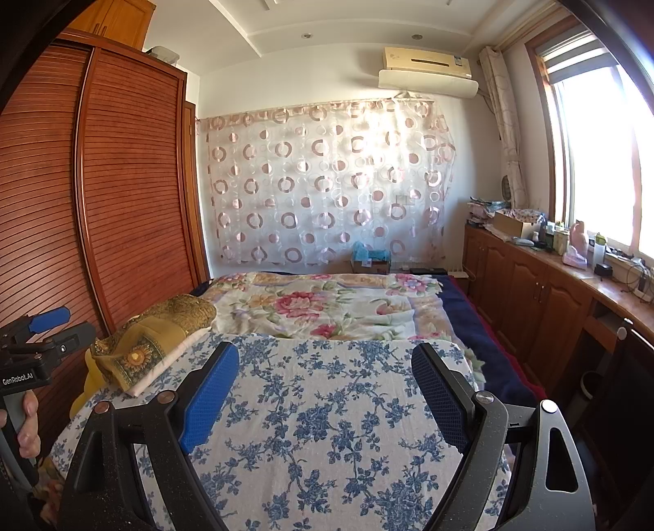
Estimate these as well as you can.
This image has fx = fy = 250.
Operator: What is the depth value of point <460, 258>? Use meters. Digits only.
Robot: 2.01
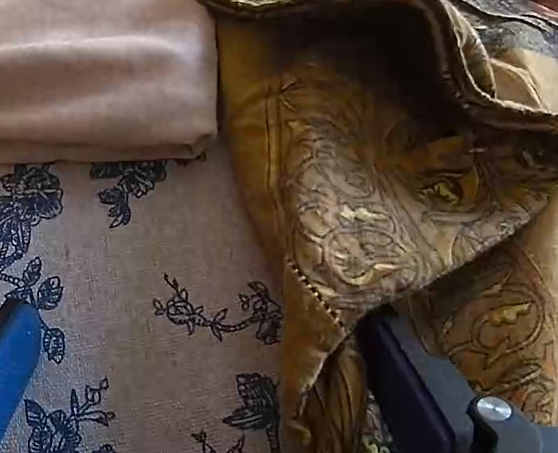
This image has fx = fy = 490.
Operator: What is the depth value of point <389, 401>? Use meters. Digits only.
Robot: 0.09
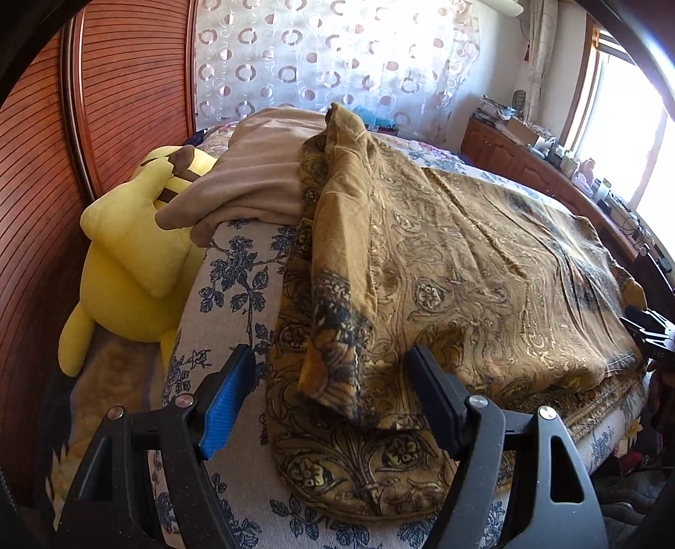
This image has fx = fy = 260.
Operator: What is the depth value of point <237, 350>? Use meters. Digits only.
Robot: 0.10
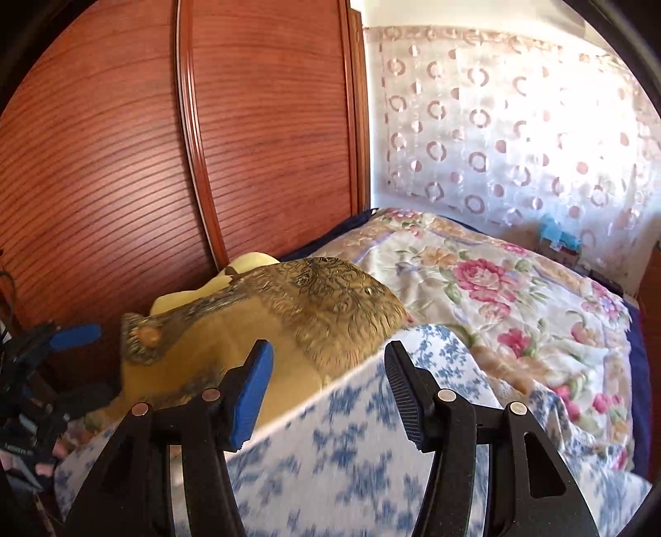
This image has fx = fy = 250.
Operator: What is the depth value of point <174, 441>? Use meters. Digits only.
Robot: 0.06
